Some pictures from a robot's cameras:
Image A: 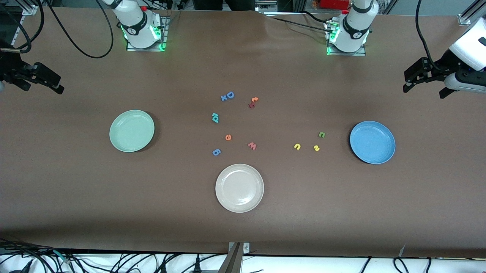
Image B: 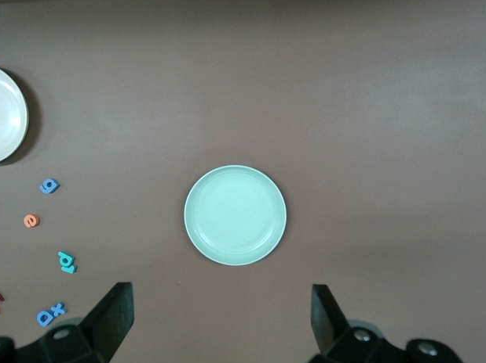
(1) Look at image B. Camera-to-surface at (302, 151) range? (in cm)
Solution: Roughly 60cm.
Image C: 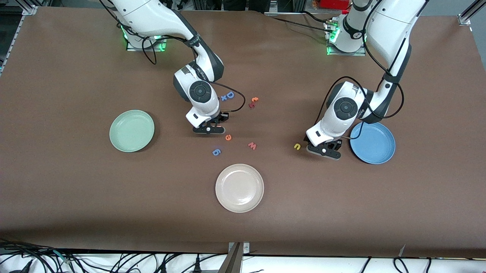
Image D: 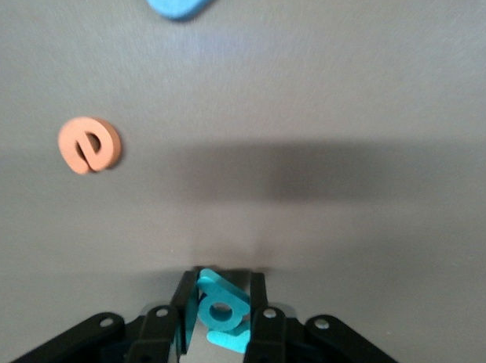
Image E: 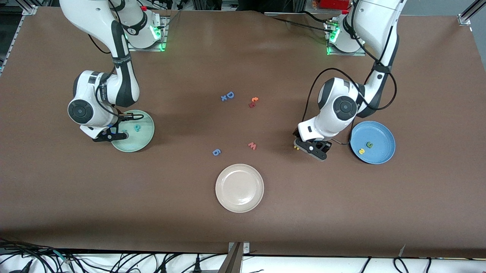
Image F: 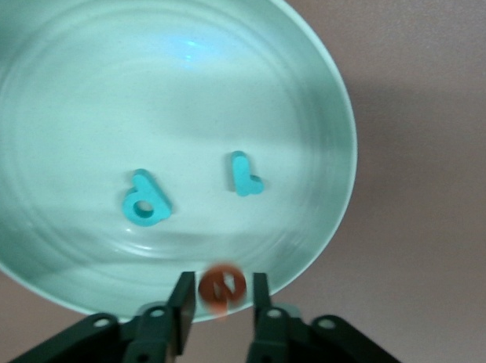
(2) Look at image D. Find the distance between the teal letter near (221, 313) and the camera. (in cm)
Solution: Estimated at 16cm.
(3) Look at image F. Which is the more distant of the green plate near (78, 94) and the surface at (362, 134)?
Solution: The surface at (362, 134) lies farther out.
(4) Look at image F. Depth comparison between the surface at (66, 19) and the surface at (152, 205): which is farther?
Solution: It's the surface at (152, 205).
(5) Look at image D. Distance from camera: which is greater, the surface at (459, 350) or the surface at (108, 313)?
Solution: I'd go with the surface at (459, 350).
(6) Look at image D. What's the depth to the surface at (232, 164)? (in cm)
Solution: Looks like 15cm.
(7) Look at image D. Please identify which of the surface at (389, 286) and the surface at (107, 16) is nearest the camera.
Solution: That would be the surface at (107, 16).
